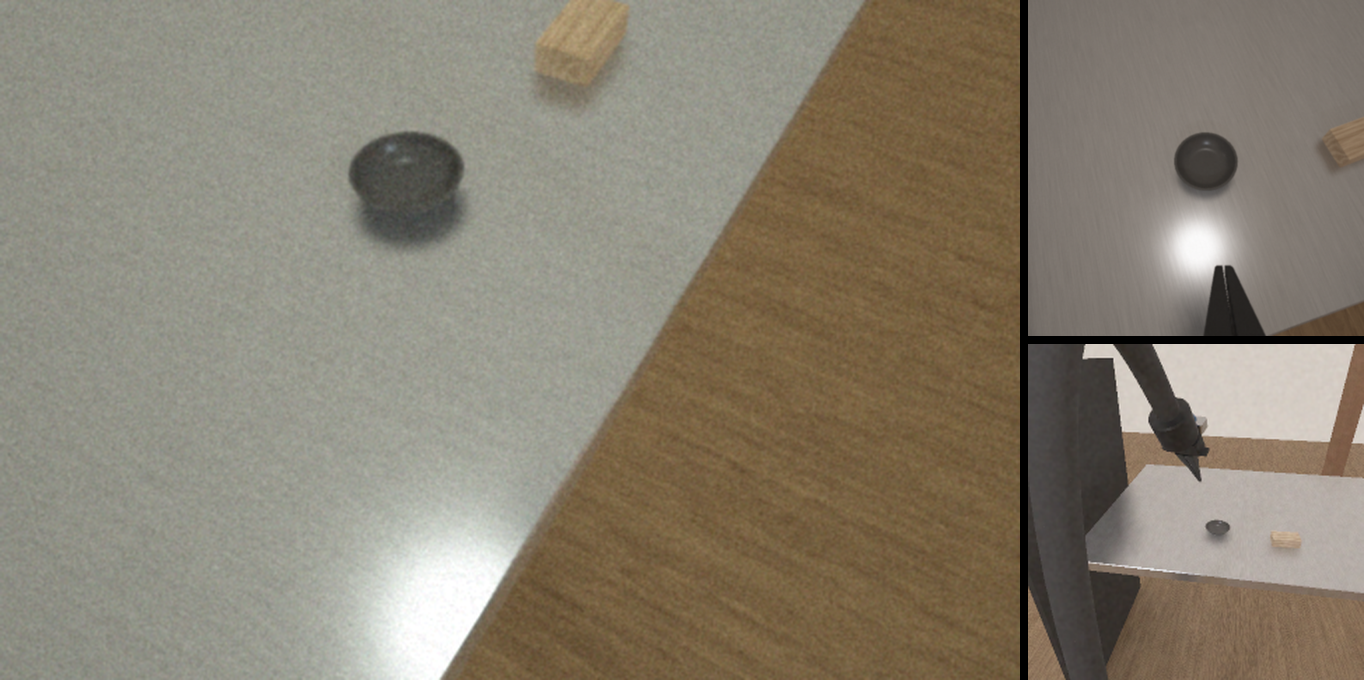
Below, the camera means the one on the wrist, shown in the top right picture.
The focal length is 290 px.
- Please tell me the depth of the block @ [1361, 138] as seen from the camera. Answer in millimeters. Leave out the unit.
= 356
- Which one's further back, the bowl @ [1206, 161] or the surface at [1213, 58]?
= surface at [1213, 58]
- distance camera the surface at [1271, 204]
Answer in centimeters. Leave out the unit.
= 35.0
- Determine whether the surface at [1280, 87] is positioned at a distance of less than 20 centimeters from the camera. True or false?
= false
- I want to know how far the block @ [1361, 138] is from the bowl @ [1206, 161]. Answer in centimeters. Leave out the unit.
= 19.4
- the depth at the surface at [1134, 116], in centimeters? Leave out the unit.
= 39.6
